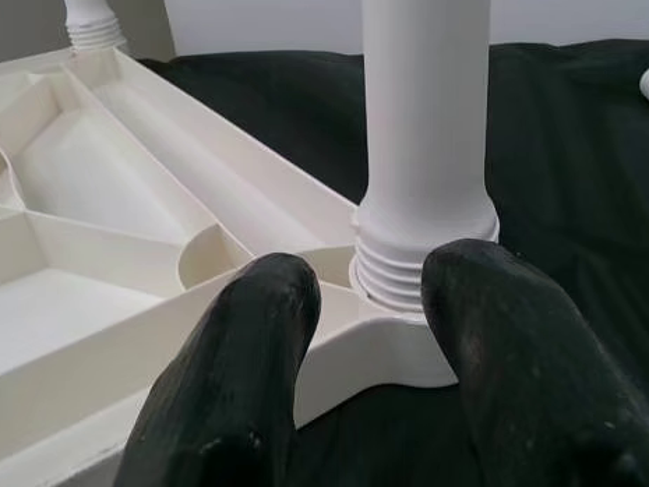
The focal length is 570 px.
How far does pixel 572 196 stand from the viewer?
0.945ft

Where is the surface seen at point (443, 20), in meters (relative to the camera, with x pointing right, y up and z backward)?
(0.028, 0.052, -0.128)

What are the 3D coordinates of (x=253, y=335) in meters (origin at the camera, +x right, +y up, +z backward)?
(-0.009, -0.011, -0.069)

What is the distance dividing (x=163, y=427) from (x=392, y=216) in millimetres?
107

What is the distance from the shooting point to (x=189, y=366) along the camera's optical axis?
6.6cm

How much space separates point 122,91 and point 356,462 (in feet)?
1.303

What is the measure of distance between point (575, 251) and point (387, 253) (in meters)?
0.129

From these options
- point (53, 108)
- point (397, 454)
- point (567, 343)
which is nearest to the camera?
point (567, 343)

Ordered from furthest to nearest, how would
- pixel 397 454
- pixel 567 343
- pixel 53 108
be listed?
pixel 53 108
pixel 397 454
pixel 567 343

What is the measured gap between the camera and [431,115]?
0.457 feet

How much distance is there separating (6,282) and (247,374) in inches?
8.36

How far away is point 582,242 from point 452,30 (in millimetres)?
161

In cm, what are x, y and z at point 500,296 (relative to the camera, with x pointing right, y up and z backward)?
(2.3, -0.7, -7.5)

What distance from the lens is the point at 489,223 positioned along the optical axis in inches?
6.68

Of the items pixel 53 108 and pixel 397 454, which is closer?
pixel 397 454

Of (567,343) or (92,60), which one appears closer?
(567,343)

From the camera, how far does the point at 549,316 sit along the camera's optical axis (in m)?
0.069

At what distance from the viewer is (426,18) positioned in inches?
5.05

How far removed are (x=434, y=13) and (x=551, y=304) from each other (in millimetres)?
83

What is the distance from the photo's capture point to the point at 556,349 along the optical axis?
2.51 inches

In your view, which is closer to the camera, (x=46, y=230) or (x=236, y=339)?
(x=236, y=339)

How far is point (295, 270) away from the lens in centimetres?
8.8

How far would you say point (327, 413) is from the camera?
0.588 feet
